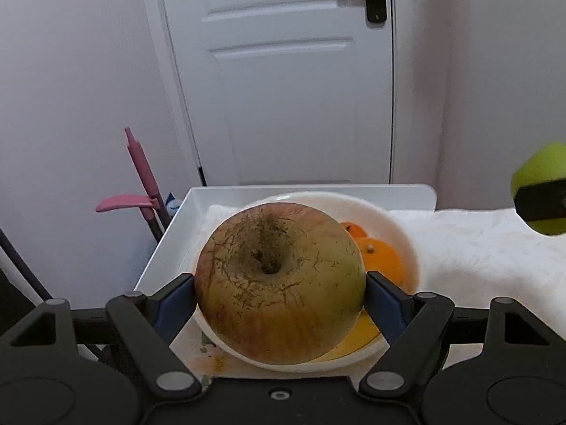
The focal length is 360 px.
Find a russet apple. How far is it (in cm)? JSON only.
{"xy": [279, 281], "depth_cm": 12.1}
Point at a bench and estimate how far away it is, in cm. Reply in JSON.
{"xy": [476, 249], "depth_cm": 31.5}
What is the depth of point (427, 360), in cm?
6.7
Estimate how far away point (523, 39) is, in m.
0.528
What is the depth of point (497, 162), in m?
0.740
